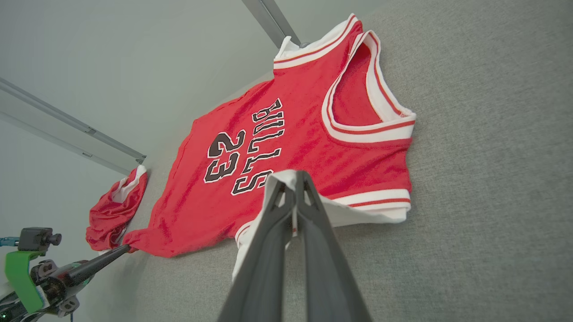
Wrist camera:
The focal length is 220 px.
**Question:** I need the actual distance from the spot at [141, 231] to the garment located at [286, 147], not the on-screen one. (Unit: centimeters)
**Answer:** 29.6 cm.

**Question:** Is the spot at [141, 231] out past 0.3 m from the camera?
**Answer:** Yes.

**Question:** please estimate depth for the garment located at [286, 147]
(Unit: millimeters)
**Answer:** 262 mm.

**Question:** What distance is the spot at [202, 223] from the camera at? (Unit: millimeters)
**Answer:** 294 mm.

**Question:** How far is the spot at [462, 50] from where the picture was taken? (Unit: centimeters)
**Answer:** 19.9 cm.

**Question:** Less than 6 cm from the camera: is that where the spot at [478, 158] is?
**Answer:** No.

